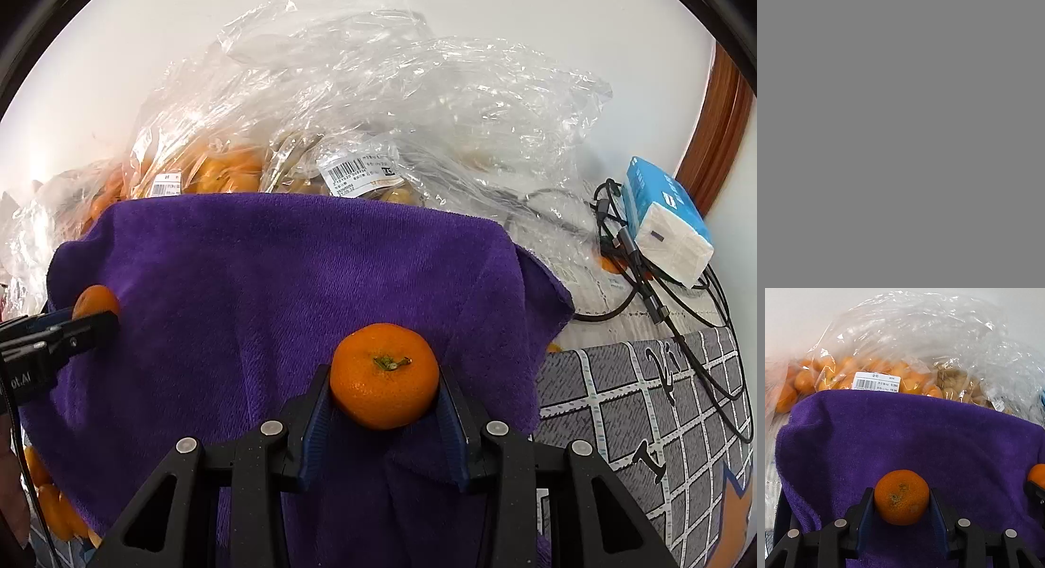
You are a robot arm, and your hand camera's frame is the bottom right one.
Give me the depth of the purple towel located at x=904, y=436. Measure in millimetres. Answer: ~171 mm
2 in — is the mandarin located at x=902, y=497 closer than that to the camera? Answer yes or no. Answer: no
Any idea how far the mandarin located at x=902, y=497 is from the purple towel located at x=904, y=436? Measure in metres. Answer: ~0.084 m
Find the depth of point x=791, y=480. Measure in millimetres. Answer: ~88 mm
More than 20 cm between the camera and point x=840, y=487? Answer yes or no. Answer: no
